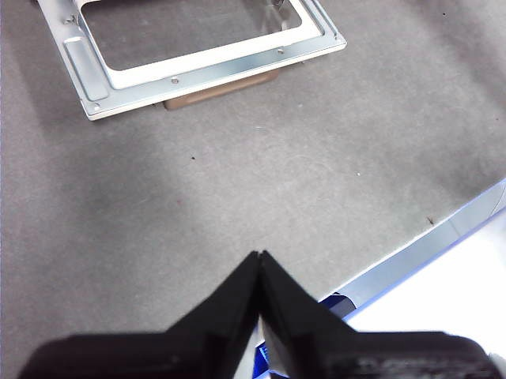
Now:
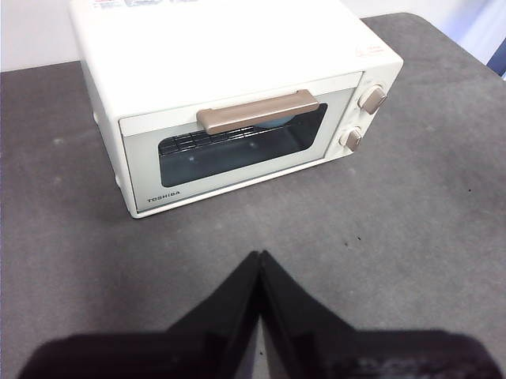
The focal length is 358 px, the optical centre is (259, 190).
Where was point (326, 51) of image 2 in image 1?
out of view
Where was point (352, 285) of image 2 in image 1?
[302, 98]
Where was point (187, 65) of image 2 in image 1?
out of view
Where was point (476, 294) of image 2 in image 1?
[435, 114]
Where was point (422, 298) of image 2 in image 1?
[377, 115]
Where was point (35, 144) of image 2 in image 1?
out of view
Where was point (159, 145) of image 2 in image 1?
out of view
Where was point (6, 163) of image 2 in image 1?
out of view
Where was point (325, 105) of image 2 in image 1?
out of view
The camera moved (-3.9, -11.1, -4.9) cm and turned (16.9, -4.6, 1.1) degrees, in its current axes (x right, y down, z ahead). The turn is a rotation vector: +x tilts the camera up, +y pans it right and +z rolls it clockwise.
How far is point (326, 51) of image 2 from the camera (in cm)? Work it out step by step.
In image 1: out of view, so can't triangulate
Estimated depth ~ 43.8 cm
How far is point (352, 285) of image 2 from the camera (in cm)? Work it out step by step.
In image 1: (302, 98)
Lens distortion: small
Without the rotation = (302, 98) rotated by (-16.9, 4.6, -1.1) degrees = (329, 204)
Disparity in y = 204 - 285 = -81 px
Pixels from centre = 204 - 190 = 14 px
Depth = (focal length * move down - pixels from centre * move ahead) / disparity = (358 * (-11.1) - 14 * (-4.9)) / (-81) = (-3973.8 - (-68.6)) / (-81) = -3905.2 / (-81) = 48.2 cm
